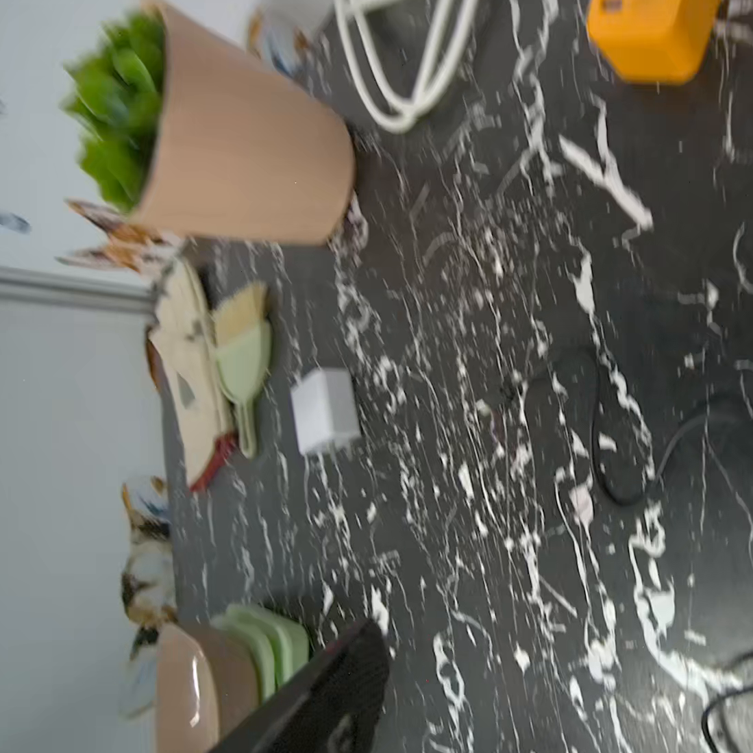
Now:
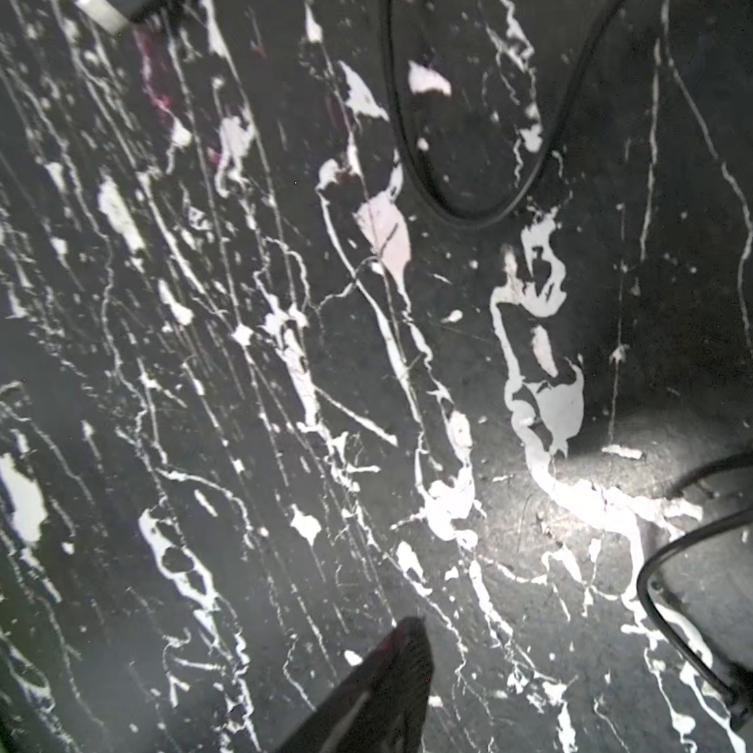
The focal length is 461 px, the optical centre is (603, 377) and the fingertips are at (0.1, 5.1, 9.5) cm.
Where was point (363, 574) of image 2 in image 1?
[549, 698]
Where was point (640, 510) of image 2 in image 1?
[707, 677]
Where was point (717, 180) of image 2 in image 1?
[733, 500]
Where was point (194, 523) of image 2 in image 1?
[462, 647]
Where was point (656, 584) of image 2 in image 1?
[717, 725]
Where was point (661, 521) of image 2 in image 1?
[718, 687]
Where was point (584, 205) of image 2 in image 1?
[673, 504]
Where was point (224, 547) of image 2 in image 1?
[475, 667]
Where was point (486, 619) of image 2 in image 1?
[618, 743]
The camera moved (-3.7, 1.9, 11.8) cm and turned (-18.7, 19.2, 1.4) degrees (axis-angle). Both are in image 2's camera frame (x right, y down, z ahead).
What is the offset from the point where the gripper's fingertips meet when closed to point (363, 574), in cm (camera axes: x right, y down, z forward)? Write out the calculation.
In image 1: (549, 698)
Lens distortion: small, but non-square pixels can throw off triangulation
Depth ≈ 15.1 cm
Right of the camera ≈ -7.8 cm
Down from the camera ≈ 6.0 cm
Offset = (right, down, depth) - fingertips = (-7.8, 6.0, 15.1) - (0.1, 5.1, 9.5) = (-7.9, 0.9, 5.6) cm
If I closed now, would that point be between the fingertips? no
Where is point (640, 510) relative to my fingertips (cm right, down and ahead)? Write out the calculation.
In image 1: (707, 677)
Lens distortion: small
With the camera's turn undone = (707, 677) rotated by (18.7, -19.2, -1.4) degrees = (551, 491)
Parallax in x = 551 - 640 = -89 px
Pixels from centre = 551 - 603 = -52 px
Depth = (focal length * move right - pixels from centre * move ahead) / parallax = (461 * (-3.7) - (-52) * 11.8) / (-89) = (-1705.7 - (-613.6)) / (-89) = -1092.1 / (-89) = 12.3 cm
Right of the camera ≈ 1.0 cm
Down from the camera ≈ 3.3 cm
Offset = (right, down, depth) - fingertips = (1.0, 3.3, 12.3) - (0.1, 5.1, 9.5) = (0.9, -1.8, 2.8) cm
If I closed now, would that point be between the fingertips? no
